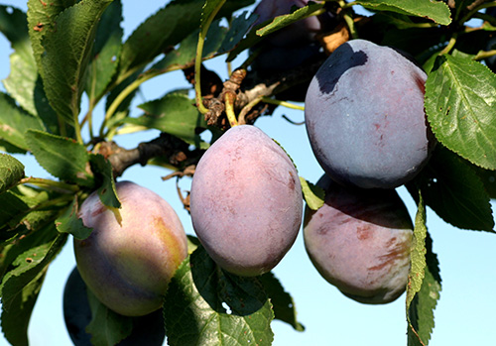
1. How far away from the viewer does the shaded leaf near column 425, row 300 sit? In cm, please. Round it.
35 cm
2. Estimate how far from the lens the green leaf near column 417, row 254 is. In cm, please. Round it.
32 cm
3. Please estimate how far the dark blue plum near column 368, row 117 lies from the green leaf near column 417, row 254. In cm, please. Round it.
5 cm
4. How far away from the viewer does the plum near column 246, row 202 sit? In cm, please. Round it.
30 cm
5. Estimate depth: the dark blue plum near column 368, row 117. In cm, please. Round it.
31 cm
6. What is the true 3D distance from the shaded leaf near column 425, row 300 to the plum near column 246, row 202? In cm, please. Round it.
10 cm
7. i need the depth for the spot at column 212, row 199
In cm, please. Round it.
30 cm
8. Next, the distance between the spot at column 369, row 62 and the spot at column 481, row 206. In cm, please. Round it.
7 cm
